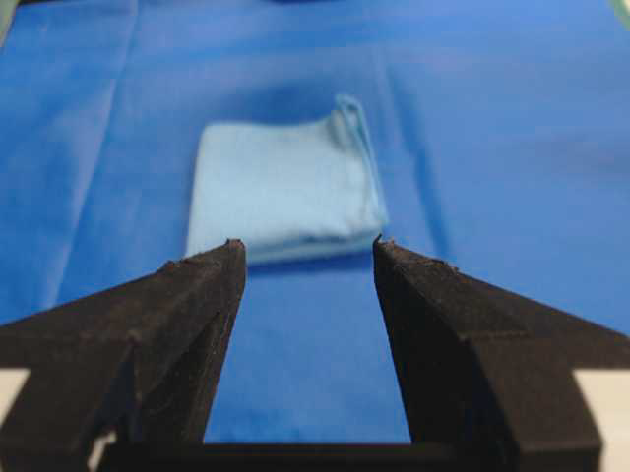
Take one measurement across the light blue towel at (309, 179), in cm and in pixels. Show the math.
Real size: about 15.1 cm
Edges: (192, 200), (376, 168)
Size in pixels = sqrt((376 - 192)^2 + (200 - 168)^2) = 187 px
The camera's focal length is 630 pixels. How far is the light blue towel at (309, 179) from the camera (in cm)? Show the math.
Depth = focal length * real size / size in pixels = 630 * 15.1 / 187 = 50.9 cm
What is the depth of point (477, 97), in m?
0.564
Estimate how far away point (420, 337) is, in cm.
12.4
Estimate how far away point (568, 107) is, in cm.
54.0
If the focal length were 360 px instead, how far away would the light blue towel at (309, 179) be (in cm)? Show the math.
Depth = focal length * real size / size in pixels = 360 * 15.1 / 187 = 29.1 cm
